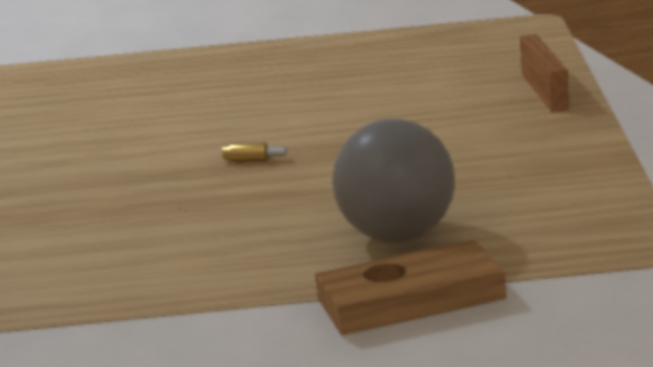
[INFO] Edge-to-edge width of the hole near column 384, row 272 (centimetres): 2
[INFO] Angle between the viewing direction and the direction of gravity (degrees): 68
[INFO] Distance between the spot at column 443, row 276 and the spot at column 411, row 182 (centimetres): 5
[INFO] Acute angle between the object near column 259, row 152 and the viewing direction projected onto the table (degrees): 78
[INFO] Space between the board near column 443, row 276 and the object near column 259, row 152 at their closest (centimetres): 17
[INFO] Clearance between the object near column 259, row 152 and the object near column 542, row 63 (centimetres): 15
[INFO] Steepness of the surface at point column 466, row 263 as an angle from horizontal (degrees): 0
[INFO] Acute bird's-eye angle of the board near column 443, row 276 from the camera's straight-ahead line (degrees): 77
